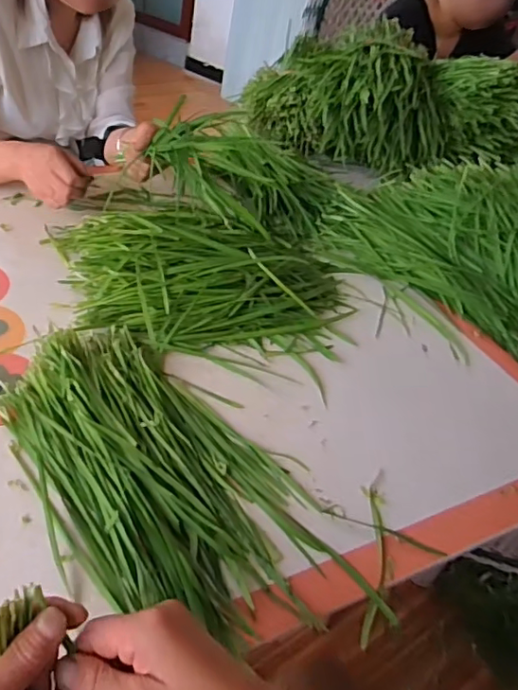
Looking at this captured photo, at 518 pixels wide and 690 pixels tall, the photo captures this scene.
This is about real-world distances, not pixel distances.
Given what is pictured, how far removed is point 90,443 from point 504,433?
452mm

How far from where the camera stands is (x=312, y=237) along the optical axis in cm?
85.9

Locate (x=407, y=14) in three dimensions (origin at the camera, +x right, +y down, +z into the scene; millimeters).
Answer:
(409, -952, 1572)

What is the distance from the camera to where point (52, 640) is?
304 mm

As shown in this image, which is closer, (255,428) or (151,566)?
(151,566)

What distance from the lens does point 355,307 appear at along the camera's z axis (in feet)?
2.51

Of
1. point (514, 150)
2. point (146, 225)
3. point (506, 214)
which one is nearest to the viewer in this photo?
point (146, 225)

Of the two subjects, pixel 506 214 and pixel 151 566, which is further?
pixel 506 214

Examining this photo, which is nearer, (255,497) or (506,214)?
(255,497)

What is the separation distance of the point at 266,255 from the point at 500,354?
31.7 cm

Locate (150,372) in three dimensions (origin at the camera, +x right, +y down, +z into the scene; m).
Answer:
(-0.123, 0.026, 0.588)

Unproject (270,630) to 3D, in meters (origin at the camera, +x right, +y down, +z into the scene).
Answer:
(0.002, 0.219, 0.459)

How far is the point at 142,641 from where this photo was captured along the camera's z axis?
317 millimetres

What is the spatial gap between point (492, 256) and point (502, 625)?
842mm

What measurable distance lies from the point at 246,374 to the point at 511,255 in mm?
436

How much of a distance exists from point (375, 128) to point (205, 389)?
24.35 inches

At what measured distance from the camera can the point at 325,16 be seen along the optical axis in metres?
1.67

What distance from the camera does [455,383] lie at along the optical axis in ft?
2.35

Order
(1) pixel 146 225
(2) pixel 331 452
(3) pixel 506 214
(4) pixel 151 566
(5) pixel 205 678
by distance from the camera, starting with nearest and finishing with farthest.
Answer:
(5) pixel 205 678
(4) pixel 151 566
(2) pixel 331 452
(1) pixel 146 225
(3) pixel 506 214

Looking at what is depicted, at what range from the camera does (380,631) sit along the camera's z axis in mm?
1219

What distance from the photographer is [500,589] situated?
1314mm

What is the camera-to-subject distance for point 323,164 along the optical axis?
1085 millimetres

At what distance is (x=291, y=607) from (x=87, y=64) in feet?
3.03
